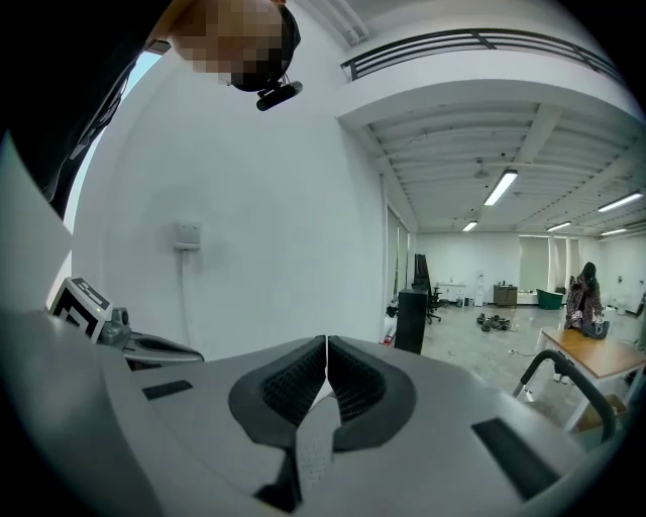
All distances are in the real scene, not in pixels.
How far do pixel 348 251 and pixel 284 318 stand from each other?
69.5 cm

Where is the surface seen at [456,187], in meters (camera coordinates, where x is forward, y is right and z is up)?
(2.099, 2.364, 1.343)

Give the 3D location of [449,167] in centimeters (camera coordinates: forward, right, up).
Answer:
(165.1, 180.2, 137.7)

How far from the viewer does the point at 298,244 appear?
2.474ft

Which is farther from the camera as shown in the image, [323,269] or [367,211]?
[367,211]

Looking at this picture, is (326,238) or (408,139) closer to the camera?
(326,238)

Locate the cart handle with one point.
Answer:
[580, 381]

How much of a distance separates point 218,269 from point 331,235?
2.240 feet

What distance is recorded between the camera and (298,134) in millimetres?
712

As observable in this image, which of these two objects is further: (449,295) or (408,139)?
(449,295)

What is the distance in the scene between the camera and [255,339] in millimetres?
565

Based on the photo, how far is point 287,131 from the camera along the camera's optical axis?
2.142ft

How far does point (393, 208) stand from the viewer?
2756 mm

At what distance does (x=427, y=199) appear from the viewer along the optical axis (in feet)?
9.214

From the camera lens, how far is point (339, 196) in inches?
41.40

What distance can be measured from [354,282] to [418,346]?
1580 millimetres

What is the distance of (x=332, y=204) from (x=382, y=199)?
4.022 feet

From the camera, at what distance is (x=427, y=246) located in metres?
4.798
